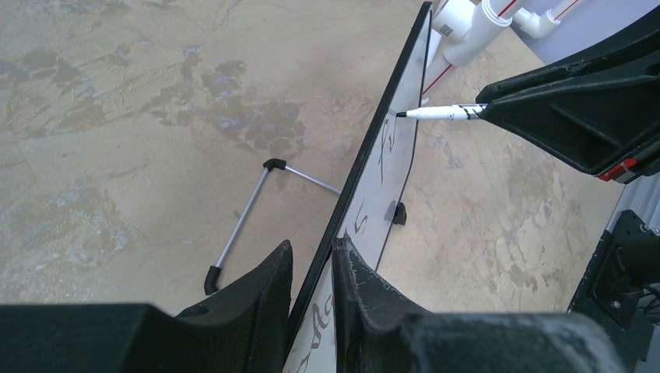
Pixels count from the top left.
If the robot visits the marker at <454, 112> first and then the thin metal leg at <319, 183>, which way does it travel between them, right or left?
left

Someone behind the camera has a finger on the marker at <454, 112>. Should I tell them to slide it right or left to reach the thin metal leg at <319, 183>?
left

Using a camera frame where z increases straight out from the lens, is the z value of the marker at <454, 112> larger than that of the thin metal leg at <319, 183>?
no

